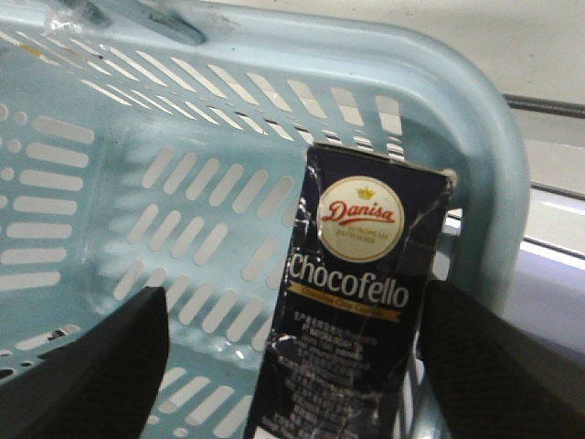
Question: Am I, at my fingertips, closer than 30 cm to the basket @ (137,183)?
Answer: yes

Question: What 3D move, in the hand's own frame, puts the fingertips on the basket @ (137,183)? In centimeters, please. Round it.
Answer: 11 to the left; 3 down; 21 forward

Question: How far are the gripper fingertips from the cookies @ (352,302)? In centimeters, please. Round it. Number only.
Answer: 2

